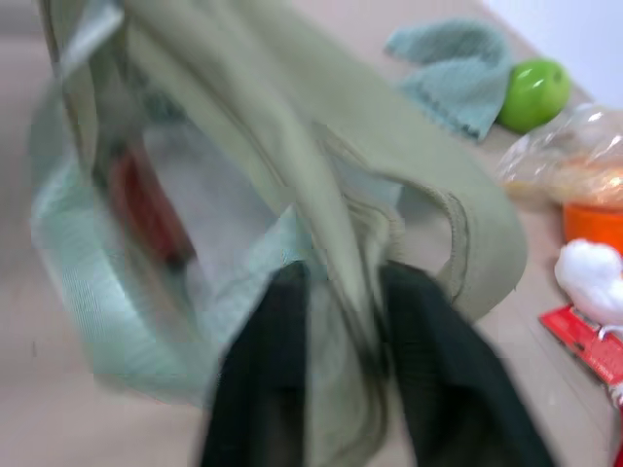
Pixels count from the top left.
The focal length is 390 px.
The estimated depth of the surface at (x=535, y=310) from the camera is 30 centimeters.
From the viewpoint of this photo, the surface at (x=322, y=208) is 10 centimeters away.
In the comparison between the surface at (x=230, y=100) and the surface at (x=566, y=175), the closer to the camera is the surface at (x=230, y=100).
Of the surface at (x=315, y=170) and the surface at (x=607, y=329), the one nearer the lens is the surface at (x=315, y=170).
